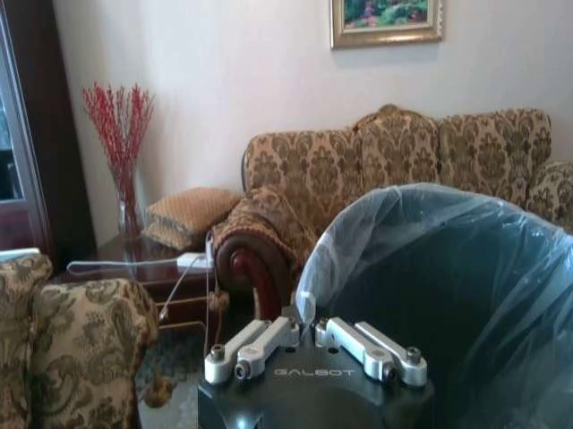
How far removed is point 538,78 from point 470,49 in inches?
23.01

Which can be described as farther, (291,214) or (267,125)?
(267,125)

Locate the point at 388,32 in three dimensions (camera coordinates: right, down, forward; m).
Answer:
(0.718, -0.998, 2.094)

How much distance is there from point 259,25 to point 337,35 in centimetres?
55.3

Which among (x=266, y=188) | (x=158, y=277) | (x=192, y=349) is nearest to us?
(x=158, y=277)

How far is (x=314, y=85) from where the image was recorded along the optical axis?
211.5cm

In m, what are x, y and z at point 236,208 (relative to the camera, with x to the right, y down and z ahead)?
(-0.288, -0.031, 1.606)

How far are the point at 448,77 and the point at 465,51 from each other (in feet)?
0.588

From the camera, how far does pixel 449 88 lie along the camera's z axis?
218.6 centimetres

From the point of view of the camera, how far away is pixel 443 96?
2.192 meters

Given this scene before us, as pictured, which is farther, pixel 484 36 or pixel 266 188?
pixel 484 36

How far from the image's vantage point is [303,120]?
84.39 inches

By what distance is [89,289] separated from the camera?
0.825m

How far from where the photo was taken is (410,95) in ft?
7.137

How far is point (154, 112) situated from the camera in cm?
205.4

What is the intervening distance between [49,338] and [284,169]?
4.421ft

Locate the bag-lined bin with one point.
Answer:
[448,287]

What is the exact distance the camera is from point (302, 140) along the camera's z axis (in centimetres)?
188.1
